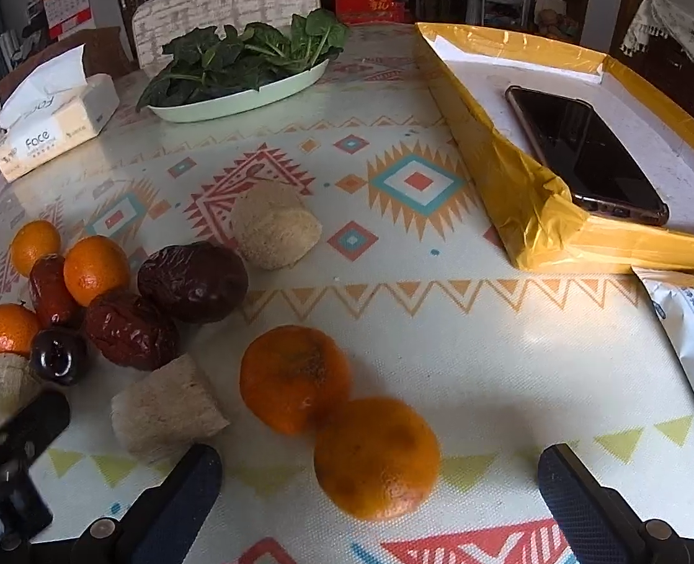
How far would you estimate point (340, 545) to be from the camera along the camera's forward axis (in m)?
0.09

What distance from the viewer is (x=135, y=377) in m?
0.13

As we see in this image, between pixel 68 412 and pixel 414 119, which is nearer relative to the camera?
pixel 68 412

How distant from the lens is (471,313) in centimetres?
14.1

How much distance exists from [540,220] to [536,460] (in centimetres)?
8.5

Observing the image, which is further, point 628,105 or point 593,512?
point 628,105

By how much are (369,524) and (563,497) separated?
0.186 ft

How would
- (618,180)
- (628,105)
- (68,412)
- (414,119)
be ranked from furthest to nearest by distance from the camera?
(628,105) → (414,119) → (618,180) → (68,412)

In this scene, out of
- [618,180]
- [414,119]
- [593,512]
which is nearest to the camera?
[593,512]

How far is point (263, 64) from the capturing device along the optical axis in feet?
0.83

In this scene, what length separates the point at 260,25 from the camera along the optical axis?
0.26m

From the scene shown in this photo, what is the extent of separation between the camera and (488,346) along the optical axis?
13.1 cm

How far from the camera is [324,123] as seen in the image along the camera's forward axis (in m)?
0.25

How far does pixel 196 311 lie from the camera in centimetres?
13.0

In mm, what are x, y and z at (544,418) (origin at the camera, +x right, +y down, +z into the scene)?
(67, 45, 110)

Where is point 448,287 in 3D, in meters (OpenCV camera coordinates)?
(0.041, 0.002, 0.150)

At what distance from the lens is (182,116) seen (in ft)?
0.90

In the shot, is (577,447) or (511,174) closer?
(577,447)

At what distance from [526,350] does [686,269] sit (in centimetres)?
10.6

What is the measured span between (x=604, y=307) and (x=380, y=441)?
4.75 inches

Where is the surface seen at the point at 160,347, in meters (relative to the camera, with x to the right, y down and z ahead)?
(-0.068, 0.022, 0.126)

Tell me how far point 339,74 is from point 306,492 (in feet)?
1.13

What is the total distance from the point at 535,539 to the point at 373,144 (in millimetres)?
220
